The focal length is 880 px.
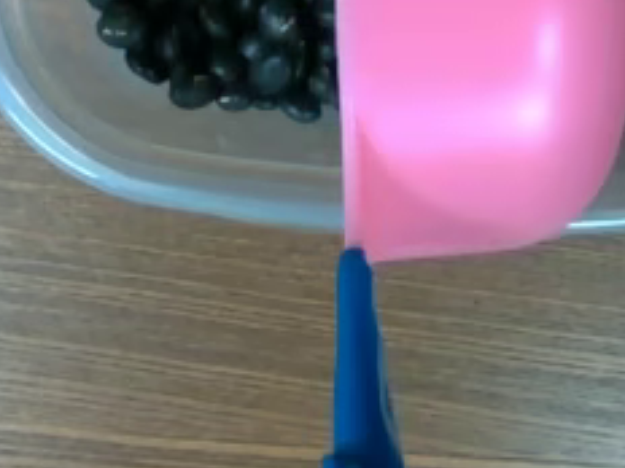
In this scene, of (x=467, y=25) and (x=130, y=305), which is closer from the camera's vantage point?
(x=467, y=25)

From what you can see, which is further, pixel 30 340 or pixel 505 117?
pixel 30 340

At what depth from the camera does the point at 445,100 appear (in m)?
0.10

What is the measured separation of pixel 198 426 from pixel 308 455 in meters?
0.04

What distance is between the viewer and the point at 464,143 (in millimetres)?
106

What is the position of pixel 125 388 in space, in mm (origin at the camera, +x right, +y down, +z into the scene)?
(-55, 46, 268)

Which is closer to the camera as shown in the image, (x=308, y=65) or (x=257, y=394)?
(x=308, y=65)

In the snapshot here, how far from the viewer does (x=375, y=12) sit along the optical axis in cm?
10.3

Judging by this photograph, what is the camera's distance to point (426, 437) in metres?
0.27

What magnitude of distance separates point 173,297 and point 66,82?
10.0 centimetres

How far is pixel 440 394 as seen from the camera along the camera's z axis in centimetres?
26.3

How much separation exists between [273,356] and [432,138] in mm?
164

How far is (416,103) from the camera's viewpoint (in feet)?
0.34

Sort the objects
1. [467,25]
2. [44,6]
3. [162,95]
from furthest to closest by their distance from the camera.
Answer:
[162,95] → [44,6] → [467,25]

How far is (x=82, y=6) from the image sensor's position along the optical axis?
0.18m

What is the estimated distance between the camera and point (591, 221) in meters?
0.16

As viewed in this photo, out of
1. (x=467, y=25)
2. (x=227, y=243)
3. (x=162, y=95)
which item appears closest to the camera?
(x=467, y=25)

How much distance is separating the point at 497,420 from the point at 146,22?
157 mm

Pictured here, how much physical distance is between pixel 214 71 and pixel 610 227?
0.09 meters

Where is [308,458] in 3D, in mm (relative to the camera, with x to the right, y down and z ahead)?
(-1, 69, 273)

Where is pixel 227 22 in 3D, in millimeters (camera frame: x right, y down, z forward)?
(-18, -47, 194)

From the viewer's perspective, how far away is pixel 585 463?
269 millimetres

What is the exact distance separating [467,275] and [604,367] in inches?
2.04
